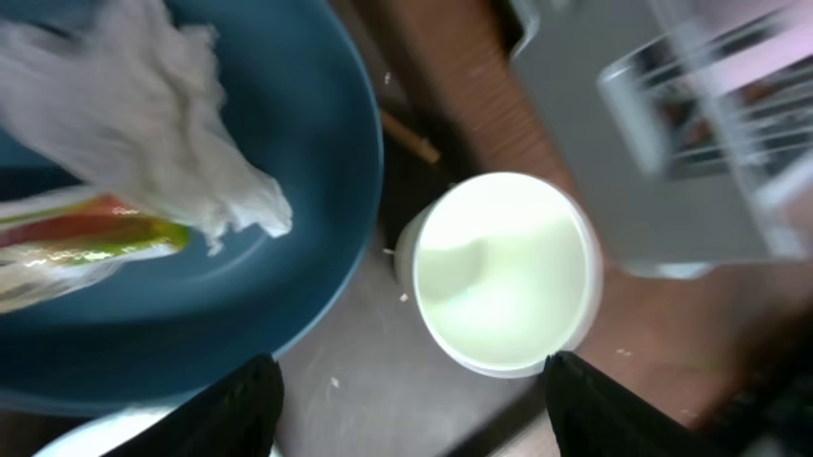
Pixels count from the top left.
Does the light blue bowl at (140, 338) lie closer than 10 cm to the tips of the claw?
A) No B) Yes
A
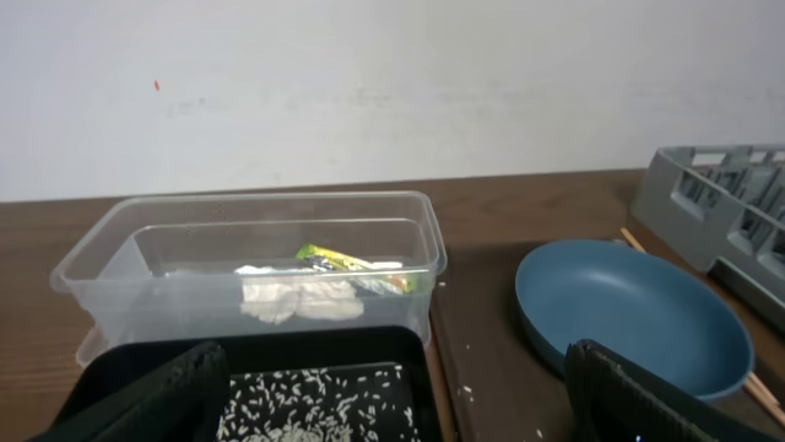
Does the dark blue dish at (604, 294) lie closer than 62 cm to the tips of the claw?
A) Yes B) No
A
